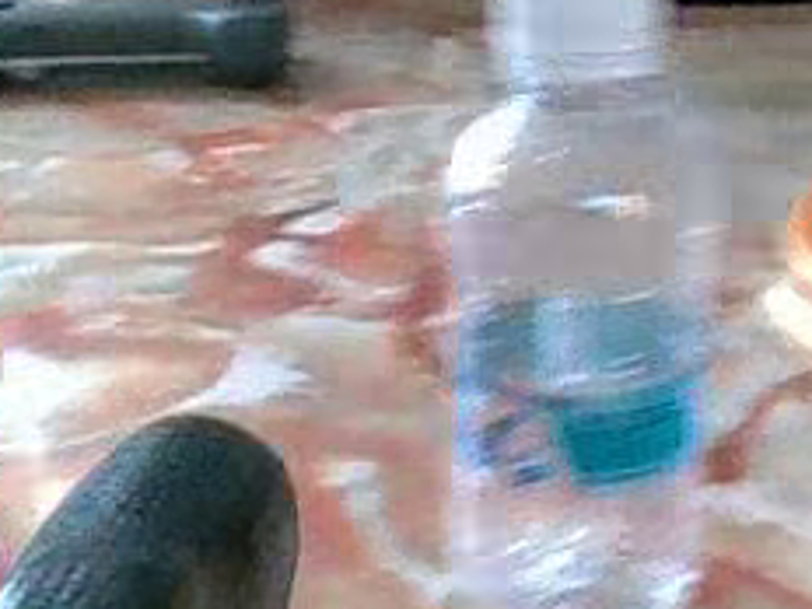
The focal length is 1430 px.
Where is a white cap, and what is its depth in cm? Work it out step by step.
Location: (568, 22)
Edge pixels: (488, 22), (670, 22)
Span in the image = 670 - 488 = 182 px
True span ≈ 3.4 cm
Distance = focal length × true span / span in the image = 1430 × 3.4 / 182 = 26.7 cm
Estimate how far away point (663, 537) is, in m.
0.295
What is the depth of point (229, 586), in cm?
8.9
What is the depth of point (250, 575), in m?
0.093
